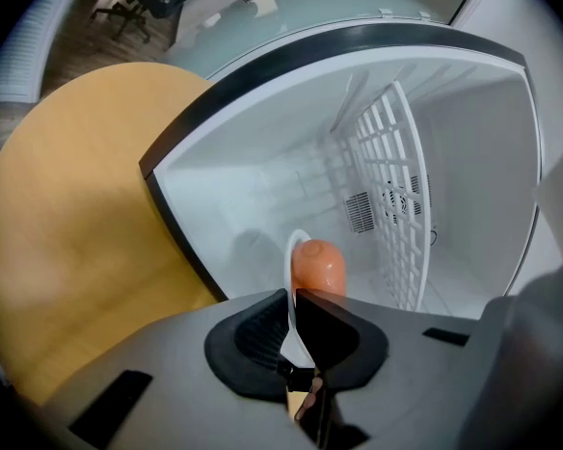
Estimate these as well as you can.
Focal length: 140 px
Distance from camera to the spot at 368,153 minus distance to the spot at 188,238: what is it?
Roughly 2.4 inches
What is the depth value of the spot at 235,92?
Roughly 2.7 inches
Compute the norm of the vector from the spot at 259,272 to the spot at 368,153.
Roughly 9.5 inches
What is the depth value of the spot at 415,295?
Roughly 5.7 inches
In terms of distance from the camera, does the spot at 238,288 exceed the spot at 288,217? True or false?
False
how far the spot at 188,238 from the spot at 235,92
Roughly 5.0 inches
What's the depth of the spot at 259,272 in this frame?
Roughly 7.8 inches
